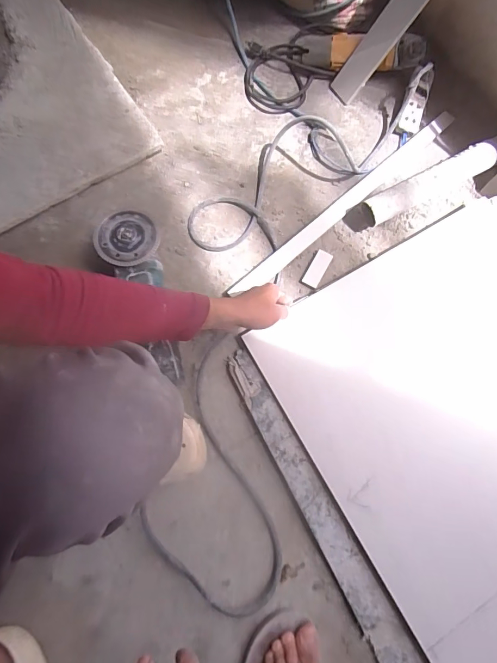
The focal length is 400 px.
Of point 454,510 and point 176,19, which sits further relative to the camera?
point 176,19

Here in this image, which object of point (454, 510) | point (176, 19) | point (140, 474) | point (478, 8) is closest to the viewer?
point (140, 474)

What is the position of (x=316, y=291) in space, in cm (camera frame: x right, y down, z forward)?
(11.8, -7.4, 67.2)

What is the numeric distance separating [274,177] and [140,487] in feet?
2.08

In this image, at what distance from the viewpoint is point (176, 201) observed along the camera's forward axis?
0.73 m

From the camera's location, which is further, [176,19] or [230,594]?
[176,19]

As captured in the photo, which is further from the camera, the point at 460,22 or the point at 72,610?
the point at 460,22

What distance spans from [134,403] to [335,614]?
1.692ft

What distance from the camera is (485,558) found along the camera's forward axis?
22.45 inches

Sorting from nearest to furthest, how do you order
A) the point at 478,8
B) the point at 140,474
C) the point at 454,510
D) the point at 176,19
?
the point at 140,474 < the point at 454,510 < the point at 478,8 < the point at 176,19

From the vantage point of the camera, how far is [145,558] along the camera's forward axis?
62.4cm

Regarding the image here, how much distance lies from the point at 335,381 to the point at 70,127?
2.189ft

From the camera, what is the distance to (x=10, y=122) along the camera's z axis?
0.71 m

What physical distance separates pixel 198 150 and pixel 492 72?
57.5 centimetres

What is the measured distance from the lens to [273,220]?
2.392 ft

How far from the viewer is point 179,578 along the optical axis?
0.62 m

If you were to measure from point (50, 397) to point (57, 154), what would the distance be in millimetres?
634

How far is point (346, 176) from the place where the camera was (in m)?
0.73

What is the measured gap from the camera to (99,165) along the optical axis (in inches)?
28.43

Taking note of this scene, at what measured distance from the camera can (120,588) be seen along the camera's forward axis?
0.62 m

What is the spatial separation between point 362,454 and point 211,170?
56.6 cm

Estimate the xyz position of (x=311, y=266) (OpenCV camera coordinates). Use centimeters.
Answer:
(11.5, -12.2, 69.9)

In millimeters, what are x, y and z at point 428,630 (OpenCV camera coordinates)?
(244, 394, 561)
